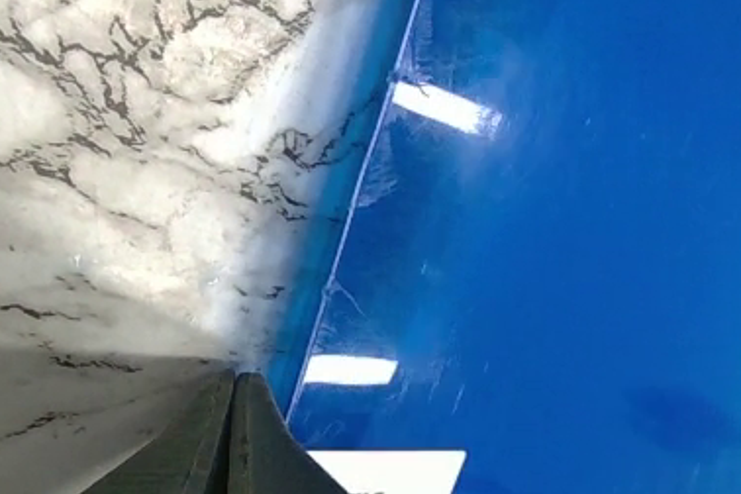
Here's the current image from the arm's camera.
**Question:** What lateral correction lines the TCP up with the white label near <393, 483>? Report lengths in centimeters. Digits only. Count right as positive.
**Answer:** 3.8

